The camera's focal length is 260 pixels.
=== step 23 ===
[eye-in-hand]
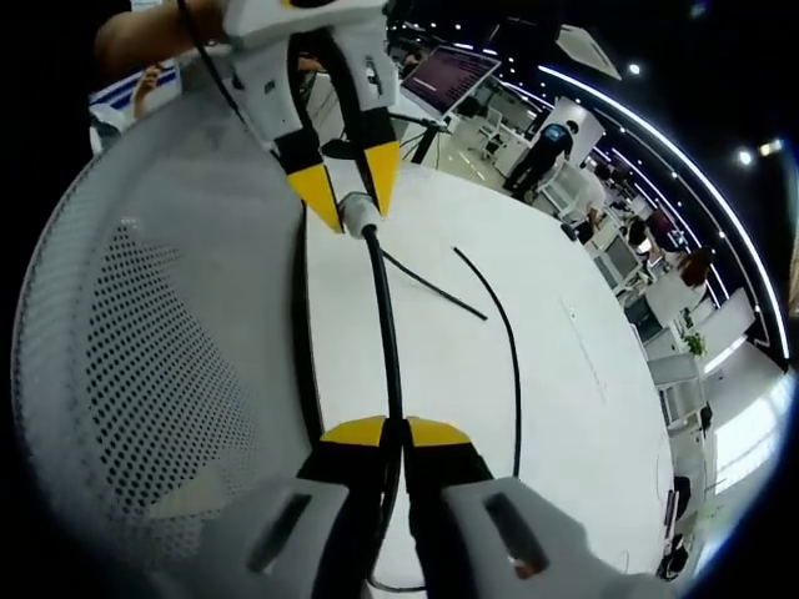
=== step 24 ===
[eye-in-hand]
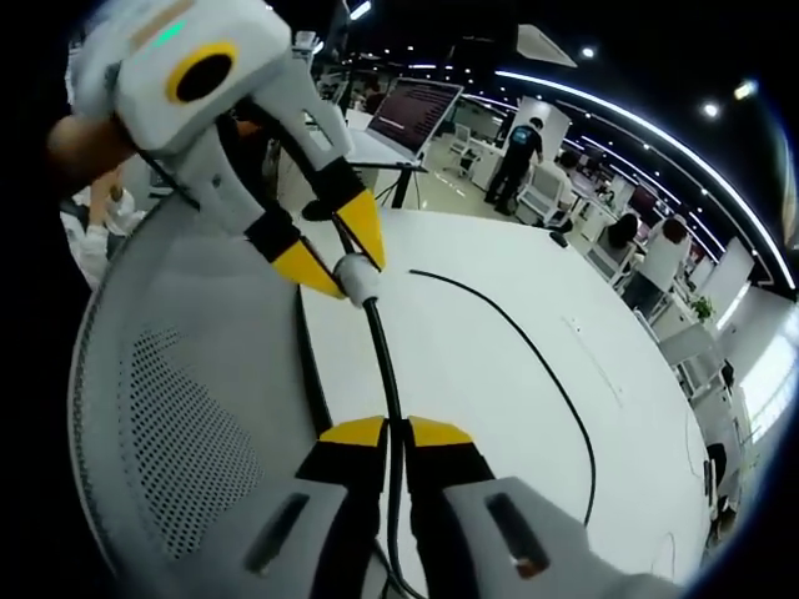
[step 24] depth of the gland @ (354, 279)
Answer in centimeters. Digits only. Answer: 13.6
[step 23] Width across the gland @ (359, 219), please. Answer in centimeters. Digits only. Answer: 2.0
